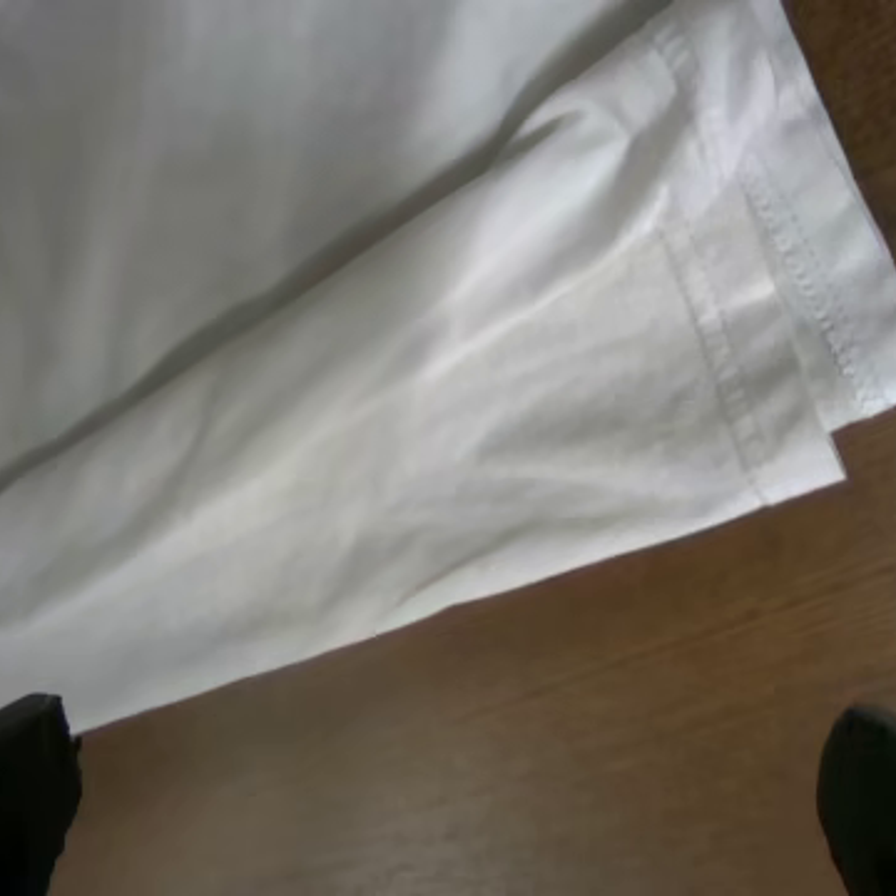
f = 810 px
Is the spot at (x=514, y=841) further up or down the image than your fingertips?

The spot at (x=514, y=841) is further down in the image.

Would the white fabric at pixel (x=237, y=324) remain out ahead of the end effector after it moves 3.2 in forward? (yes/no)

yes

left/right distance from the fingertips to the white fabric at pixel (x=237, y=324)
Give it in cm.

Best guess: 6.7 cm left.

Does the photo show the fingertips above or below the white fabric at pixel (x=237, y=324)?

In the photo, the fingertips are below the white fabric at pixel (x=237, y=324).

